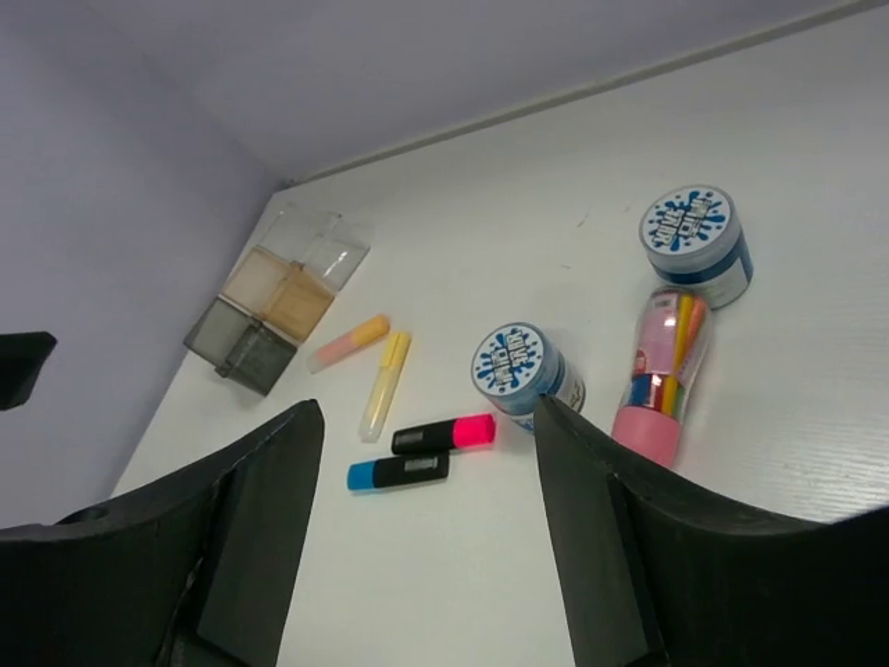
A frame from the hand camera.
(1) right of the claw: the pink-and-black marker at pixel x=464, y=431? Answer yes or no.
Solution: Yes.
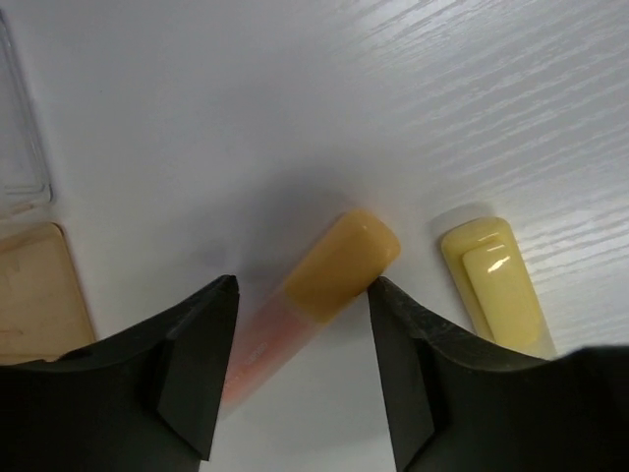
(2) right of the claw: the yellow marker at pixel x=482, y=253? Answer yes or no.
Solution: Yes.
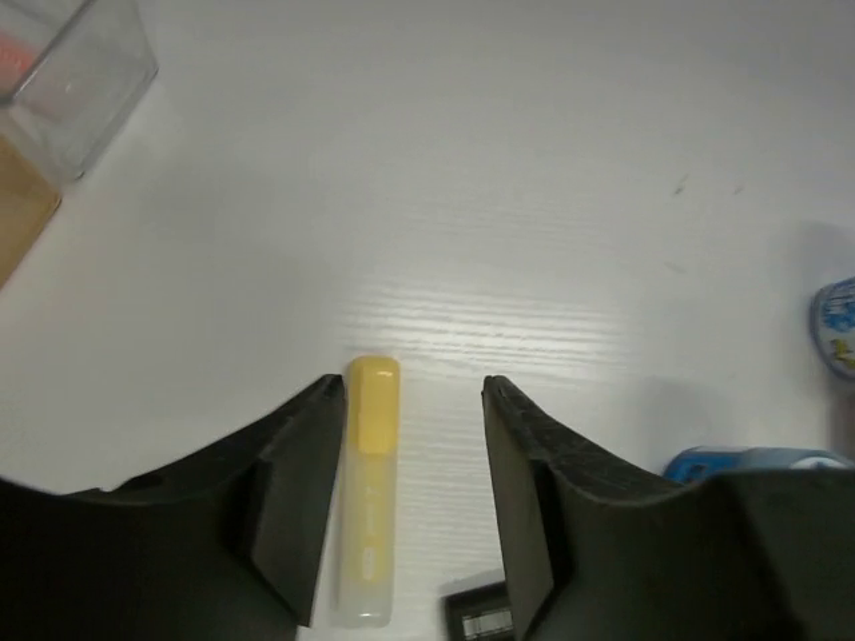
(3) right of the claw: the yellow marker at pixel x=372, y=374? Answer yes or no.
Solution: No.
